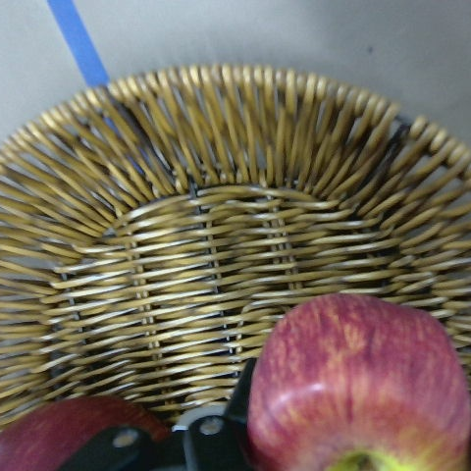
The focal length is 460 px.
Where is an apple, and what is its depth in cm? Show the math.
Location: (359, 383)
Endpoints: (251, 382), (466, 382)
Apparent span = 466 − 251 = 215 px
Physical span ≈ 5.4 cm
Depth = focal length × physical span / apparent span = 460 × 5.4 / 215 = 11.6 cm
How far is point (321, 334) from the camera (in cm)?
11.5
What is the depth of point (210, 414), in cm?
11.5
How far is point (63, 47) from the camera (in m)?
0.19
